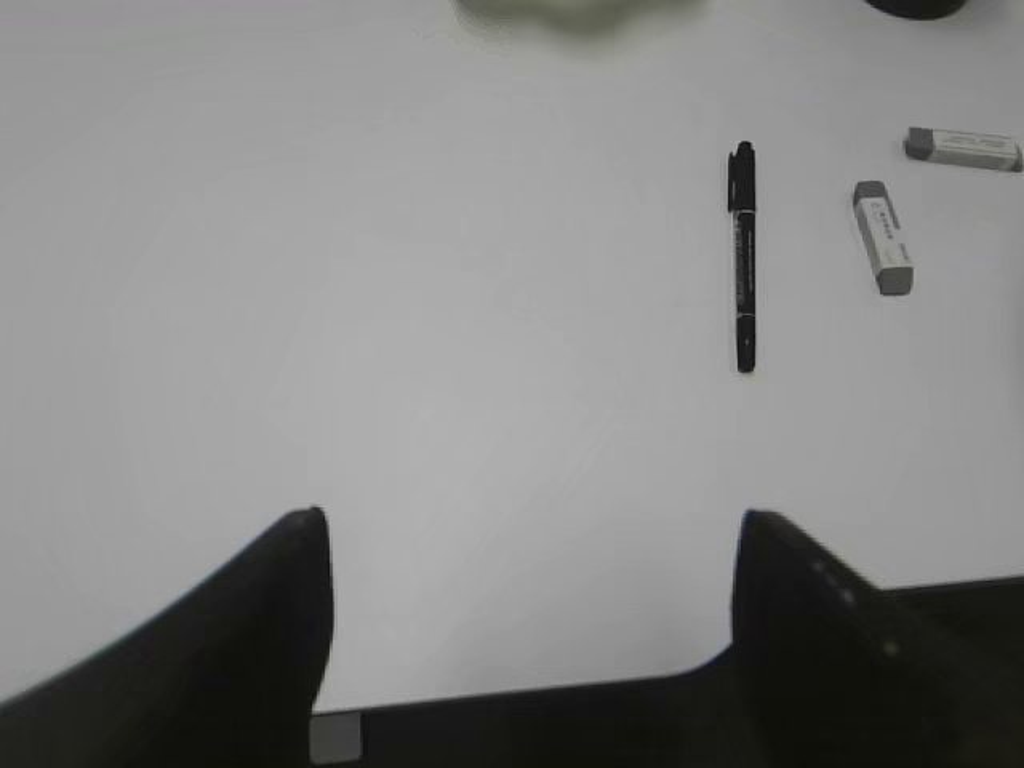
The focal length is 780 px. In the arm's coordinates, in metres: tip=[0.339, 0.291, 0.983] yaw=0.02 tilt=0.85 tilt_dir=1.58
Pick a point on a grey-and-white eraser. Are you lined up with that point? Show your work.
Grey-and-white eraser: at (872, 207)
Where the gripper would land if lowered straight down: (510, 699)
Offset right in the image ≈ 0.188 m
Offset up in the image ≈ 0.240 m
Image right, in the arm's axes = (cos(yaw), sin(yaw)) = (cos(0.02), sin(0.02)) = (1.000, 0.020)
Image up, in the arm's axes = (-sin(yaw), cos(yaw)) = (-0.020, 1.000)
Move = offset right × image right + offset up × image up = 0.188 × (1.000, 0.020) + 0.240 × (-0.020, 1.000) = (0.183, 0.244) m
Target = tip + move = (0.339, 0.291) + (0.183, 0.244) = (0.522, 0.535) m
Distance to move = √(0.183² + 0.244²) = 0.305 m
Lined up (within 0.02 m)? 0.305 ≥ 0.02, so no
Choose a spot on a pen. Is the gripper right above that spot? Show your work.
Pen: at (741, 160)
Where the gripper would land if lowered straight down: (510, 699)
Offset right in the image ≈ 0.123 m
Offset up in the image ≈ 0.272 m
Image right, in the arm's axes = (cos(yaw), sin(yaw)) = (cos(0.02), sin(0.02)) = (1.000, 0.020)
Image up, in the arm's axes = (-sin(yaw), cos(yaw)) = (-0.020, 1.000)
Move = offset right × image right + offset up × image up = 0.123 × (1.000, 0.020) + 0.272 × (-0.020, 1.000) = (0.118, 0.274) m
Target = tip + move = (0.339, 0.291) + (0.118, 0.274) = (0.457, 0.565) m
Distance to move = √(0.118² + 0.274²) = 0.298 m
Lined up (within 0.02 m)? 0.298 ≥ 0.02, so no
